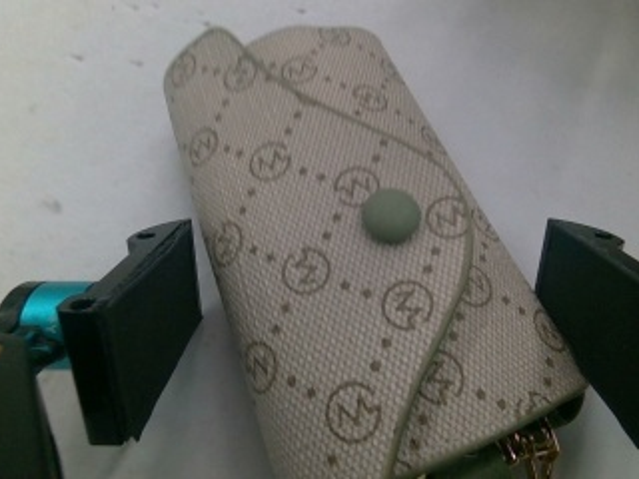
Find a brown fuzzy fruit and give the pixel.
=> Brown fuzzy fruit not found
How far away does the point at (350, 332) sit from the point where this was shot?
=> 7.1 centimeters
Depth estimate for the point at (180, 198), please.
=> 11.5 centimeters
